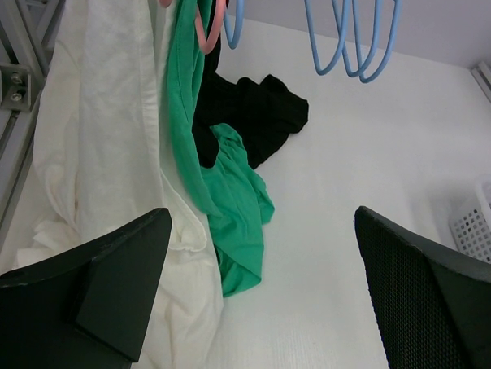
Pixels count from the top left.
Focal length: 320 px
Question: Moving the white garment located at 97,163 the least distance sideways to touch a side border, which border, left or right, would it touch?
Answer: left

Question: Would cropping away the right half of this picture keep the part of the white garment located at 97,163 in view?
Answer: yes

